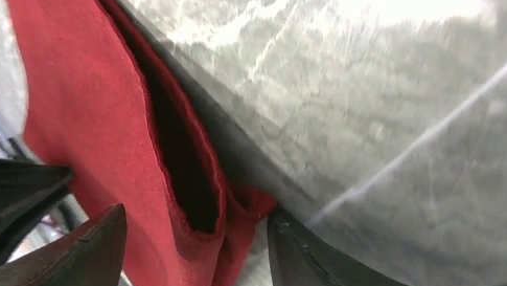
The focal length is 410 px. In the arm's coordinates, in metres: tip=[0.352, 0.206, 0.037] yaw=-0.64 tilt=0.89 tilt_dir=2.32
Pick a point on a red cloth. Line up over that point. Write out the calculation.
Red cloth: pixel (112, 115)
Where the gripper would land: (222, 199)
Gap right in the picture: about -0.093 m
Gap up in the picture: about -0.013 m (as if seen from straight overhead; perspective puts the point's pixel above the landing spot)
Picture right, in the arm's axes = (cos(yaw), sin(yaw)) = (cos(-0.64), sin(-0.64)) = (0.802, -0.597)
Picture up, in the arm's axes = (-sin(yaw), cos(yaw)) = (0.597, 0.802)
Move = gap right * picture right + gap up * picture up = -0.093 * (0.802, -0.597) + (-0.013) * (0.597, 0.802) = (-0.082, 0.045) m
Target = tip + move = (0.352, 0.206) + (-0.082, 0.045) = (0.270, 0.251) m
Distance to move = sqrt((-0.082)^2 + 0.045^2) = 0.094 m
Lined up to begin with (within 0.02 m)? 0.094 >= 0.02, so no
